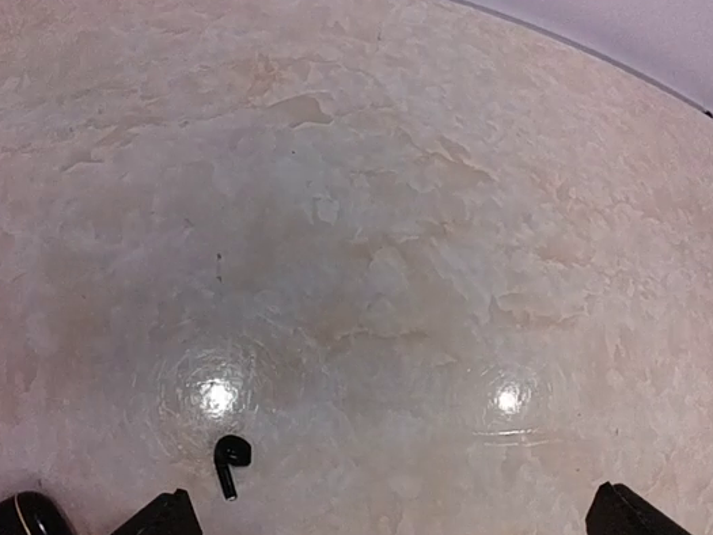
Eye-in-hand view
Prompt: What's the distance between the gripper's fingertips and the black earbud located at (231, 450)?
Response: 14.1 centimeters.

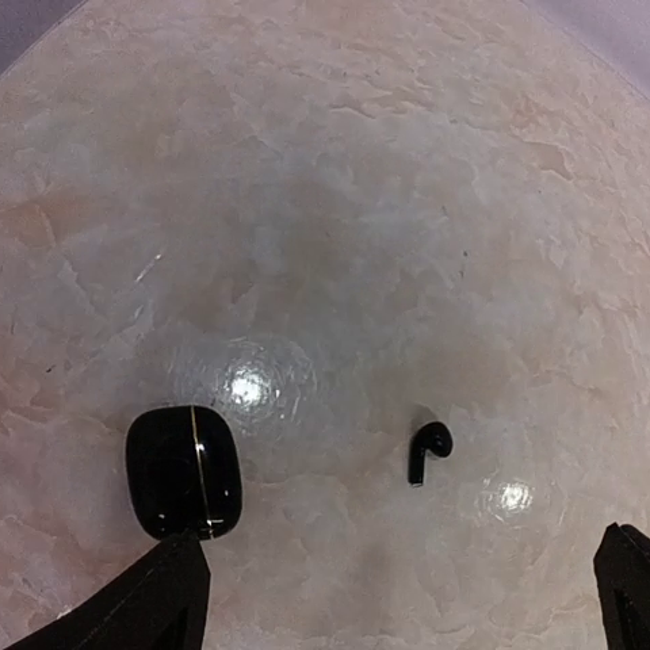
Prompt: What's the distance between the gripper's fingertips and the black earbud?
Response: 12.5 centimeters.

